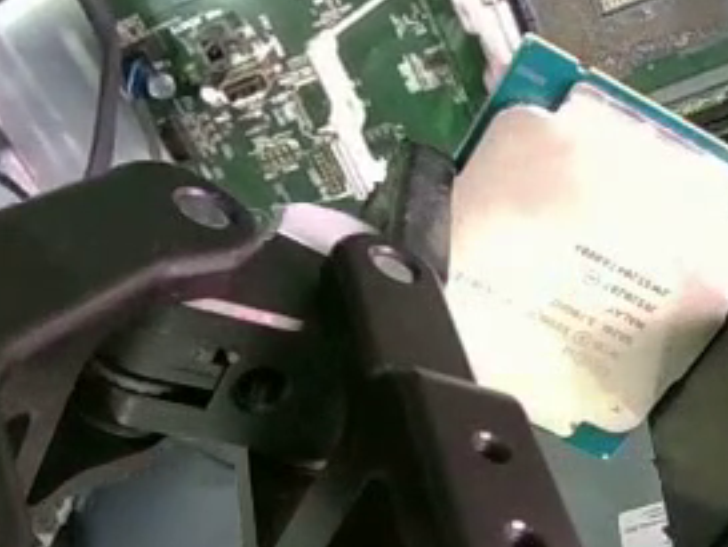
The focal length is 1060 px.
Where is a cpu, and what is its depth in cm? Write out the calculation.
Location: (612, 260)
Edges: (454, 182), (715, 332)
Apparent size = √((715 - 454)² + (332 - 182)²) = 301 px
Actual size ≈ 4.3 cm
Distance = focal length · actual size / apparent size = 1060 · 4.3 / 301 = 15.1 cm
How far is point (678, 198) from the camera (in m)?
0.145
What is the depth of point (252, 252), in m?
0.105
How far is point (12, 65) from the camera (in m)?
0.317
